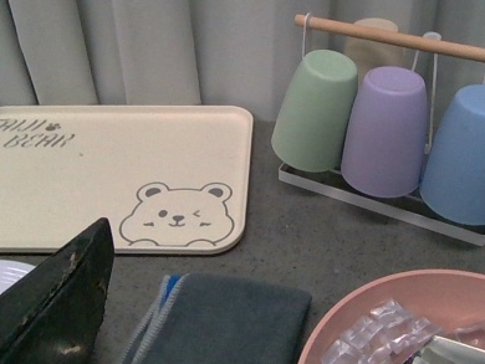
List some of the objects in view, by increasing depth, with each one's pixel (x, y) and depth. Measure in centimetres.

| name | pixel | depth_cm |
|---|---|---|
| clear plastic ice cube | [362, 334] | 31.5 |
| clear plastic ice cube | [418, 332] | 31.7 |
| clear plastic ice cube | [389, 312] | 32.5 |
| purple cup | [387, 129] | 43.7 |
| green cup | [309, 134] | 48.6 |

